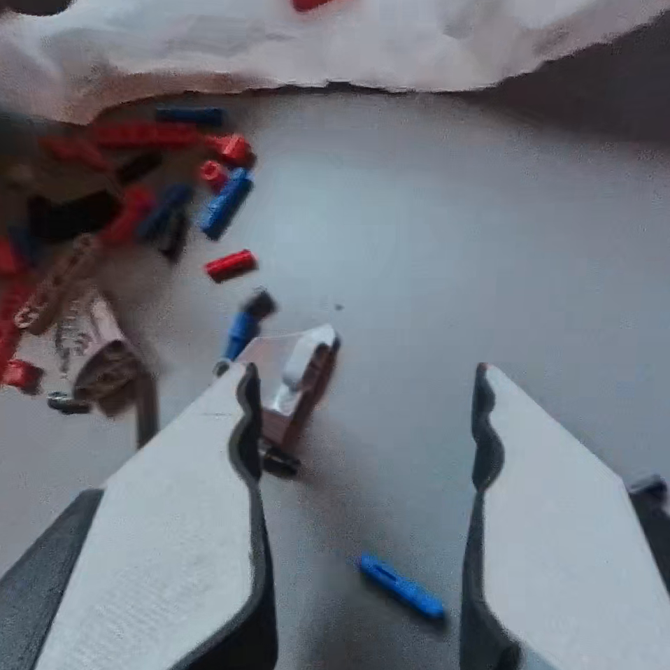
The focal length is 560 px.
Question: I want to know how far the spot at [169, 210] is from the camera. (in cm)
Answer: 19.9 cm

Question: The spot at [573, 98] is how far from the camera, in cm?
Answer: 17.9 cm

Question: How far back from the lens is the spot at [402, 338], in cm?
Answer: 16.3 cm

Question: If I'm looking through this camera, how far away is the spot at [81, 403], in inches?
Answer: 6.9 in

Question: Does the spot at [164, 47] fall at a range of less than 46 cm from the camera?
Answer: Yes

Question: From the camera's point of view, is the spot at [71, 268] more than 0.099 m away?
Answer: Yes

